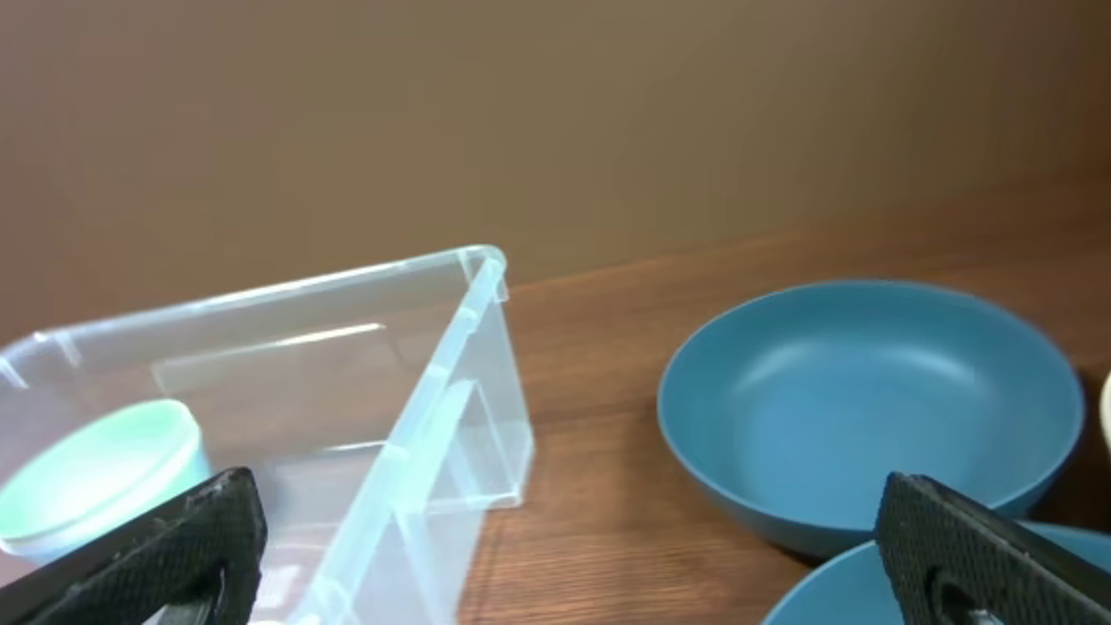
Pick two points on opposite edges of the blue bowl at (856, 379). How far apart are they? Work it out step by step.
True size: about 19.3 cm
Edges: (674, 450), (1070, 368)
Apparent size = sqrt((1070 - 674)^2 + (450 - 368)^2) = 404 px
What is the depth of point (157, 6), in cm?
55.5
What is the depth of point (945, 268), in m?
0.490
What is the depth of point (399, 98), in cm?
58.0
